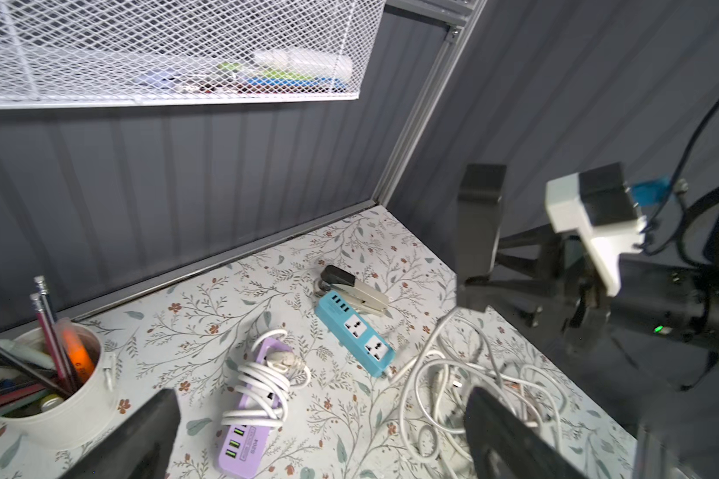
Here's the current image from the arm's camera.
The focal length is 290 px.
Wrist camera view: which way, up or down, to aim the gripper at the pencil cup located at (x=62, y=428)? Down.
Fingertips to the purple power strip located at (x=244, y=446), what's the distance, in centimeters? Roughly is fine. Around 32cm.
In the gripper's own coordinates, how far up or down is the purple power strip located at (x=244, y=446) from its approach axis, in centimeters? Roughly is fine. 28cm down.
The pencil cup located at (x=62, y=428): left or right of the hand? Left.
